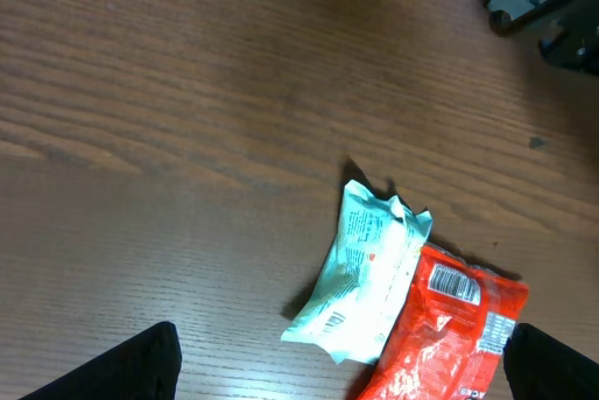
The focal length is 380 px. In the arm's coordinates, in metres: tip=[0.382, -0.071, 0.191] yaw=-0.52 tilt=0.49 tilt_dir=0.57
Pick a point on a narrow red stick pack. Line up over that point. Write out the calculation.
Narrow red stick pack: pixel (428, 385)
Where the gripper would land: (274, 247)
Gap right in the picture: about 0.114 m
Gap up in the picture: about -0.104 m
Picture right, in the arm's axes = (cos(yaw), sin(yaw)) = (cos(-0.52), sin(-0.52)) = (0.868, -0.497)
Picture up, in the arm's axes = (-sin(yaw), cos(yaw)) = (0.497, 0.868)
Move = gap right * picture right + gap up * picture up = 0.114 * (0.868, -0.497) + (-0.104) * (0.497, 0.868) = (0.047, -0.147) m
Goal = tip + move = (0.382, -0.071) + (0.047, -0.147) = (0.429, -0.218) m
Length of the move = sqrt(0.047^2 + (-0.147)^2) = 0.154 m
Already lined up (within 0.02 m)? 0.154 >= 0.02, so no
